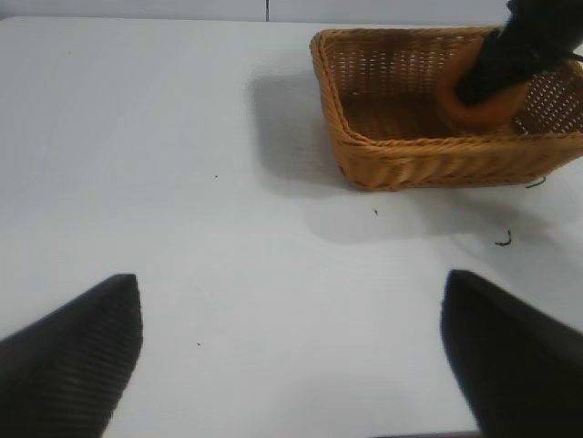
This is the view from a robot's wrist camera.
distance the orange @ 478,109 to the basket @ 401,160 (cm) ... 12
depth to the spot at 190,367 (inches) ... 14
